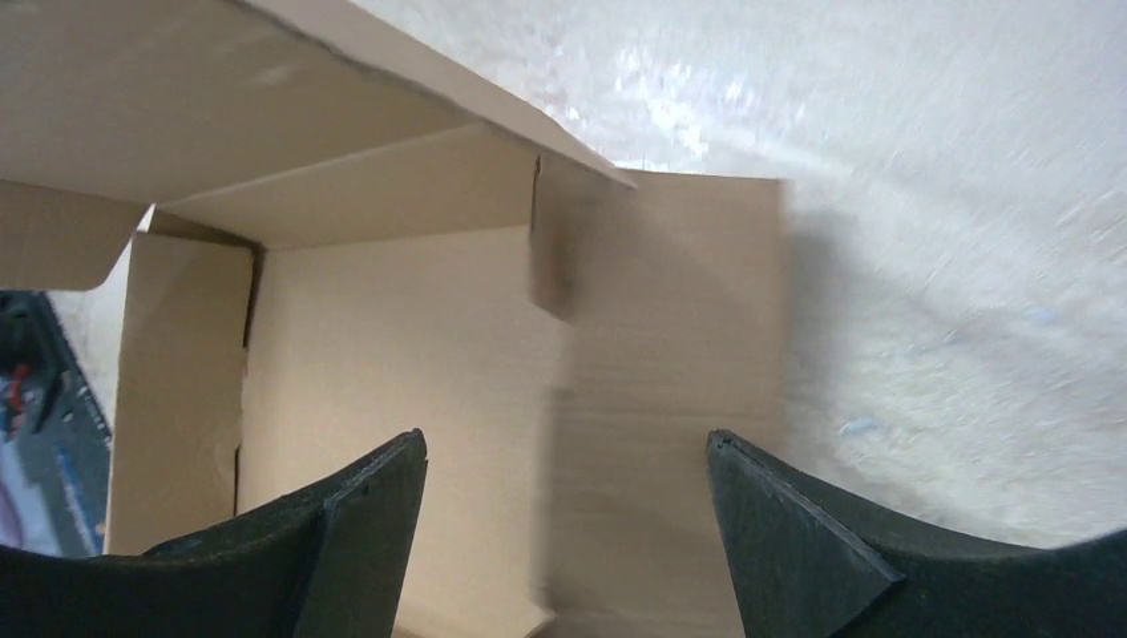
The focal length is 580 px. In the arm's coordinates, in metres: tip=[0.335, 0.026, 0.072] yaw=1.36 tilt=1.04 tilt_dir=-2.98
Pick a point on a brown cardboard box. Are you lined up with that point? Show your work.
Brown cardboard box: at (322, 152)
Going straight down, the gripper lands at: (600, 426)
Offset right in the image ≈ -0.082 m
Offset up in the image ≈ 0.087 m
Image right, in the arm's axes = (cos(yaw), sin(yaw)) = (cos(1.36), sin(1.36)) = (0.209, 0.978)
Image up, in the arm's axes = (-sin(yaw), cos(yaw)) = (-0.978, 0.209)
Move = offset right · image right + offset up · image up = -0.082 · (0.209, 0.978) + 0.087 · (-0.978, 0.209) = (-0.102, -0.062) m
New position = tip + move = (0.335, 0.026) + (-0.102, -0.062) = (0.233, -0.036) m
Length of the move = √((-0.102)² + (-0.062)²) = 0.119 m
Lined up (within 0.02 m)? 0.119 ≥ 0.02, so no
